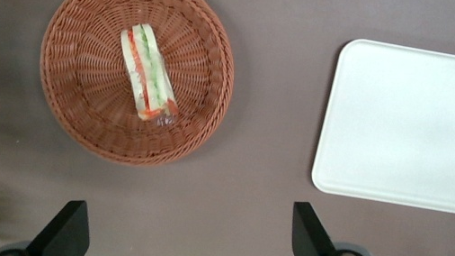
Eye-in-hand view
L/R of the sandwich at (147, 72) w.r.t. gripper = left
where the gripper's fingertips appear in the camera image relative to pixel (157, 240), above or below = above
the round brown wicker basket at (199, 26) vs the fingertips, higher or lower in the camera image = higher
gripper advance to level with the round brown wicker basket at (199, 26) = 39.8 cm
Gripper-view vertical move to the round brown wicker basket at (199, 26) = up
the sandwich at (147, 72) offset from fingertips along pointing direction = 33.4 cm
